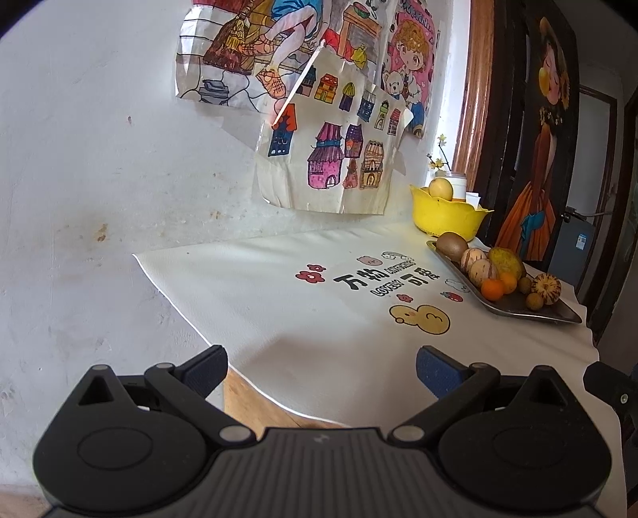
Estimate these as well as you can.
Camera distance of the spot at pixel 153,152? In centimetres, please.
25.8
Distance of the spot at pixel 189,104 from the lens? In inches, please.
10.4
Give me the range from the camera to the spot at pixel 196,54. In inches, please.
9.2
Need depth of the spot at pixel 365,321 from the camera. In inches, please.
9.9
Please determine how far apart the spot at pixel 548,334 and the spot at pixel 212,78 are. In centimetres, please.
50.5
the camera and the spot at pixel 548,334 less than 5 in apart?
No.
